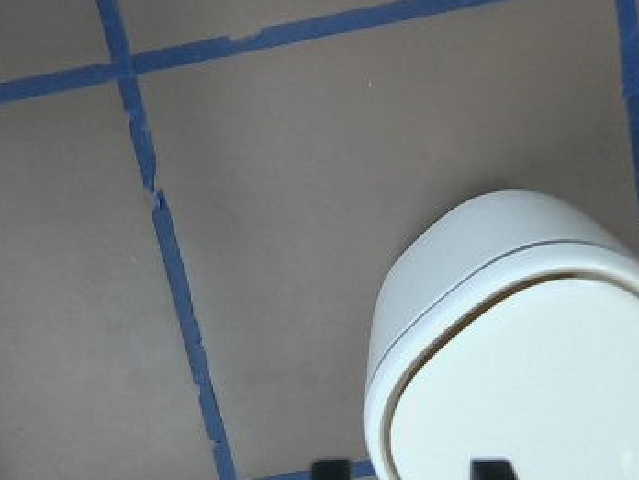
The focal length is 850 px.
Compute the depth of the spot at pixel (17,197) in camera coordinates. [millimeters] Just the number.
437

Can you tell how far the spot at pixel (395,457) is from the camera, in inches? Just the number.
12.4

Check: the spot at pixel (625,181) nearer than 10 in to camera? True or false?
false

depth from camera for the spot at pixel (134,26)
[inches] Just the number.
16.1

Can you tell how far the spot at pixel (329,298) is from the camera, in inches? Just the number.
17.4

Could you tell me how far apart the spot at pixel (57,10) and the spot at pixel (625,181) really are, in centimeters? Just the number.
28.9

